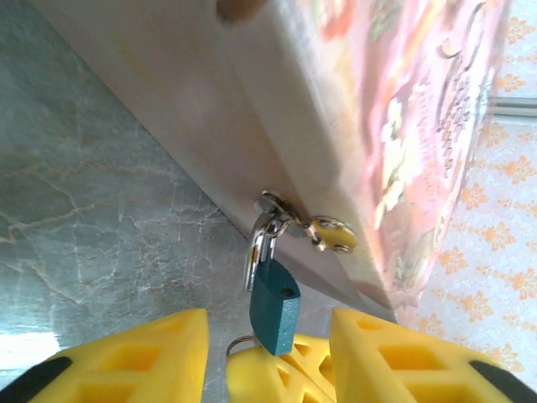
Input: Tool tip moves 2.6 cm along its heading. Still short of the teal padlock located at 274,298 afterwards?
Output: nope
